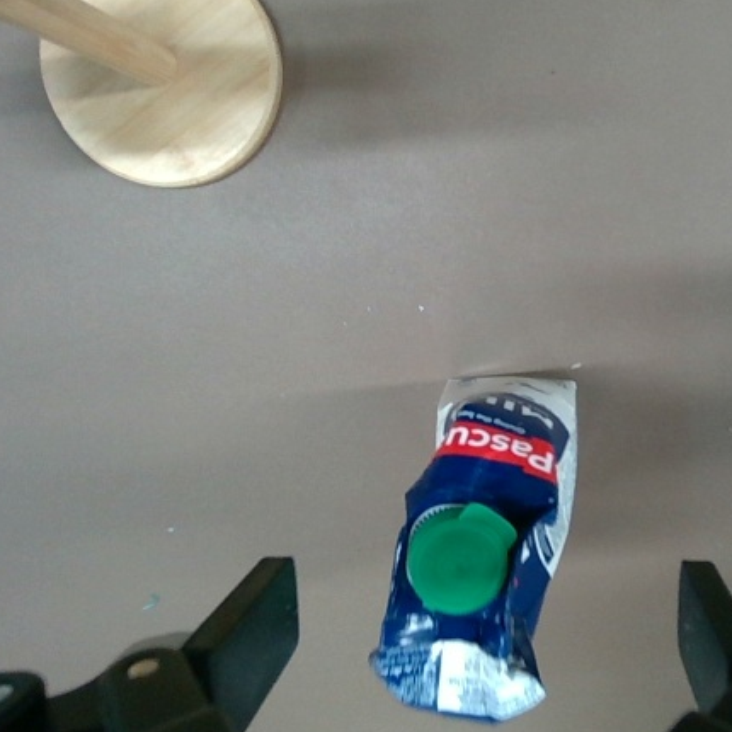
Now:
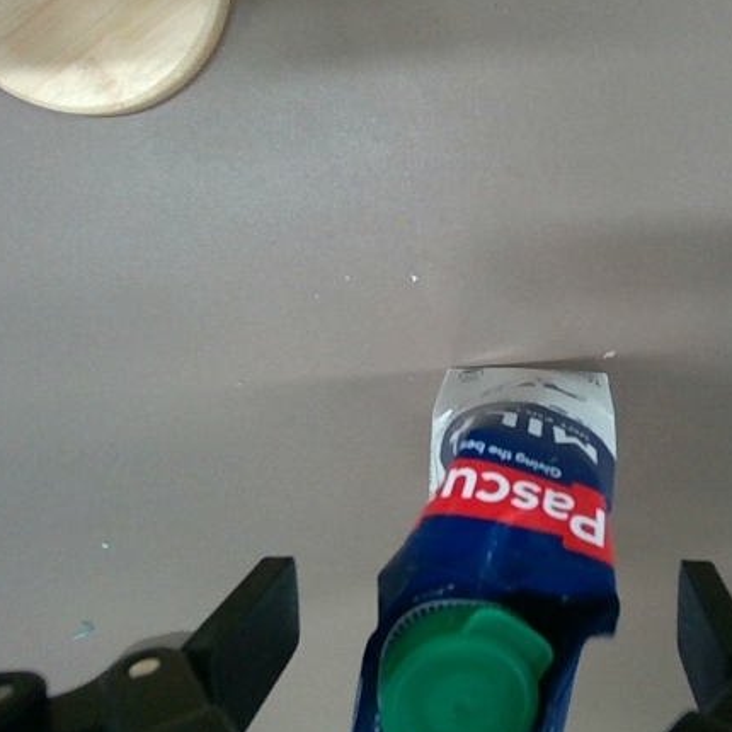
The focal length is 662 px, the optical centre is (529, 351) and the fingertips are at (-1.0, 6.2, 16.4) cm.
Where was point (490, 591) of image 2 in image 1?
[477, 498]
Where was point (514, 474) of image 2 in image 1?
[493, 431]
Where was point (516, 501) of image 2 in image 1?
[494, 445]
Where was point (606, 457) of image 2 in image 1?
[560, 428]
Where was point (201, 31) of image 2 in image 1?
[259, 123]
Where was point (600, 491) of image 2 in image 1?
[550, 443]
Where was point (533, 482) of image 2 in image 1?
[505, 435]
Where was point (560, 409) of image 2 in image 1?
[529, 397]
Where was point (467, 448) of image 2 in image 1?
[462, 416]
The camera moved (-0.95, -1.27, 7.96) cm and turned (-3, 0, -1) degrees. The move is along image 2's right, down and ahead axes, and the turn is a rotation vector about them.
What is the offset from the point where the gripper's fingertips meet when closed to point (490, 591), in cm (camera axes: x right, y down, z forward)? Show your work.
In image 1: (477, 498)
Lens distortion: small
With the camera's turn undone = (477, 498) rotated by (3, 0, 1) degrees = (475, 461)
Parallax in y = 461 - 591 = -130 px
Pixels from centre = 461 - 351 = 110 px
Depth = (focal length * move down - pixels from centre * move ahead) / parallax = (662 * (-1.27) - 110 * 7.96) / (-130) = (-840.74 - 875.6) / (-130) = -1716.34 / (-130) = 13.2 cm
Right of the camera = (x - centre x) * depth / focal length = (490 - 529) * 13.2 / 662 = -0.8 cm
Down from the camera = (y - centre y) * depth / focal length = (591 - 351) * 13.2 / 662 = 4.8 cm
Offset = (right, down, depth) - fingertips = (-0.8, 4.8, 13.2) - (-1.0, 6.2, 16.4) = (0.2, -1.4, -3.2) cm
If I closed now, would that point be between the fingertips? maybe
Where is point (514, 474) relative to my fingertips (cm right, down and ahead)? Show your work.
In image 1: (493, 431)
Lens distortion: small
With the camera's turn undone = (493, 431) rotated by (3, 0, 1) degrees = (492, 395)
Parallax in y = 395 - 474 = -79 px
Pixels from centre = 395 - 351 = 44 px
Depth = (focal length * move down - pixels from centre * move ahead) / parallax = (662 * (-1.27) - 44 * 7.96) / (-79) = (-840.74 - 350.24) / (-79) = -1190.98 / (-79) = 15.1 cm
Right of the camera = (x - centre x) * depth / focal length = (514 - 529) * 15.1 / 662 = -0.3 cm
Down from the camera = (y - centre y) * depth / focal length = (474 - 351) * 15.1 / 662 = 2.8 cm
Offset = (right, down, depth) - fingertips = (-0.3, 2.8, 15.1) - (-1.0, 6.2, 16.4) = (0.7, -3.4, -1.3) cm
If I closed now, would that point be between the fingertips? no
